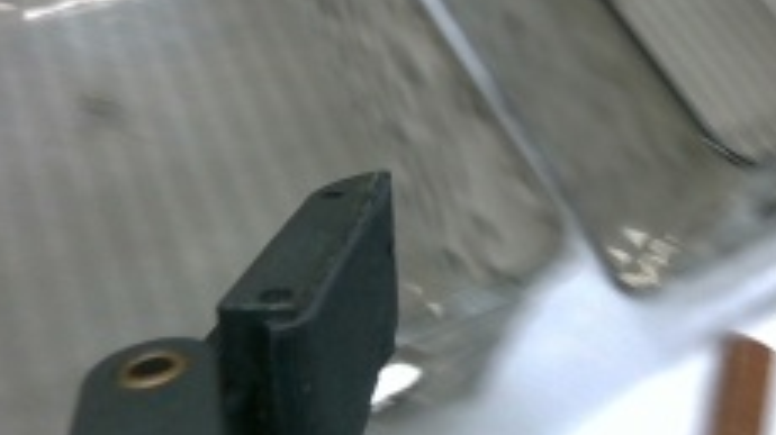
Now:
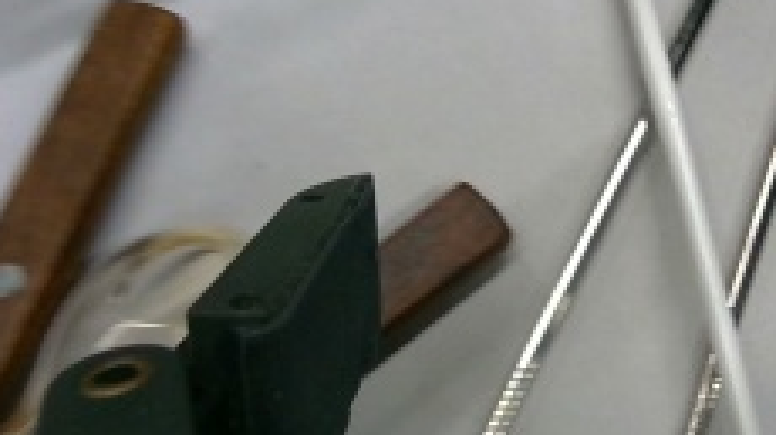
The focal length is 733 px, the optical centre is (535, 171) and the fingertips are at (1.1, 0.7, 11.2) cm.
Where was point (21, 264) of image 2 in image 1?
out of view
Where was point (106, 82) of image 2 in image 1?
[745, 399]
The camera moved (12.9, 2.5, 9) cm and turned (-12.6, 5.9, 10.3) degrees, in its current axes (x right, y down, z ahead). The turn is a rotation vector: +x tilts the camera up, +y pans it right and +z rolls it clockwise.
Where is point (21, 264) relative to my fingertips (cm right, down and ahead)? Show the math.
Match in image 1: out of view, so can't triangulate
Depth ≈ 12.2 cm
Right of the camera ≈ -8.7 cm
Down from the camera ≈ 1.6 cm
Offset = (right, down, depth) − fingertips = (-8.7, 1.6, 12.2) − (1.1, 0.7, 11.2) = (-9.8, 0.9, 1.0) cm
Would the fingertips close on that exact spot? no
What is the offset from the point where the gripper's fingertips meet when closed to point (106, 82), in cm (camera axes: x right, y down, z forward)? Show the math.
Match in image 1: (745, 399)
Lens distortion: small
Corrected for the turn = (745, 399) rotated by (12.6, -5.9, -10.3) degrees = (680, 197)
Disparity in x = 680 − 106 = 574 px
Pixels from centre = 680 − 535 = 145 px
Depth = (focal length × move right − pixels from centre × move ahead) / disparity = (733 × 12.9 − 145 × 9) / 574 = (9455.7 − 1305) / 574 = 8150.7 / 574 = 14.2 cm
Right of the camera = (x − centre x) × depth / focal length = (106 − 535) × 14.2 / 733 = -8.3 cm
Down from the camera = (y − centre y) × depth / focal length = (82 − 171) × 14.2 / 733 = -1.7 cm
Offset = (right, down, depth) − fingertips = (-8.3, -1.7, 14.2) − (1.1, 0.7, 11.2) = (-9.4, -2.4, 3.0) cm
Would the fingertips close on that exact spot? no
